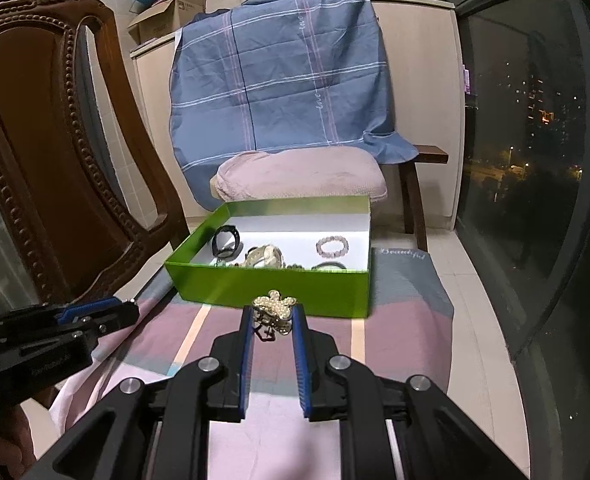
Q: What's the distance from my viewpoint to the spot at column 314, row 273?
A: 0.276 m.
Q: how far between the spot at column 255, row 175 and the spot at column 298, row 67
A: 0.638 m.
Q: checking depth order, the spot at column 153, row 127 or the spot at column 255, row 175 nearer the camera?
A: The spot at column 255, row 175.
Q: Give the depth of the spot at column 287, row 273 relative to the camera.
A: 0.284 m.
